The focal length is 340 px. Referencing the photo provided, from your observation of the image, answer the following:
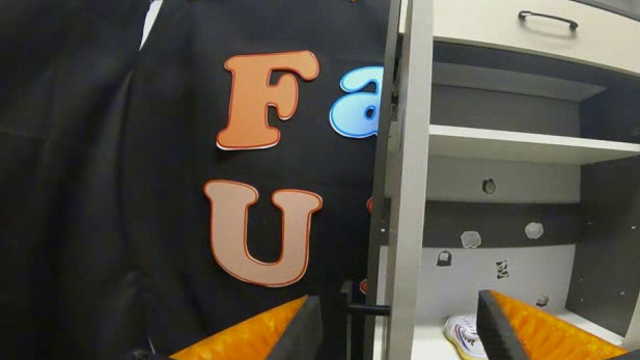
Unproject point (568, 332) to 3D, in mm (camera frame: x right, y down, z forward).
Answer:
(89, 72, 89)

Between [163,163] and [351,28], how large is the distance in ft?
2.29

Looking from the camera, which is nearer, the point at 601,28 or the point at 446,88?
the point at 601,28

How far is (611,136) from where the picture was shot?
0.51 m

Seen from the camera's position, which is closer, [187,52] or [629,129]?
[629,129]

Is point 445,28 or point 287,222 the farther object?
point 287,222

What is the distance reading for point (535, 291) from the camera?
655 mm

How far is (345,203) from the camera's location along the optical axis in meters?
0.86

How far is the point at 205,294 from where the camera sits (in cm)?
88.8

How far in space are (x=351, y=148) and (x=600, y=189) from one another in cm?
63.3

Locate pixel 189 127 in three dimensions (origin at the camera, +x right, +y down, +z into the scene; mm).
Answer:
(-375, -154, 879)

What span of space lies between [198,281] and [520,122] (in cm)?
98.5

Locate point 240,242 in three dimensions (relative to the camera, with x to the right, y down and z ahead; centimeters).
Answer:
(-21.9, 19.1, 86.7)

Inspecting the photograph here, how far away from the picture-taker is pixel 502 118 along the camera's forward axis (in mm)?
667

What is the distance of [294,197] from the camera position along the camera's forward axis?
2.799ft

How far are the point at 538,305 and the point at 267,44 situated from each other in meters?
1.10

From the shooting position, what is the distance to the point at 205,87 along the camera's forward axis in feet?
2.88

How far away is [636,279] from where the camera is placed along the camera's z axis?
39.8cm

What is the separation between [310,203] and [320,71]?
0.40 meters

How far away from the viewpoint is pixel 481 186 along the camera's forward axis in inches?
26.43

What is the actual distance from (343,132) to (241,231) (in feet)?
1.33
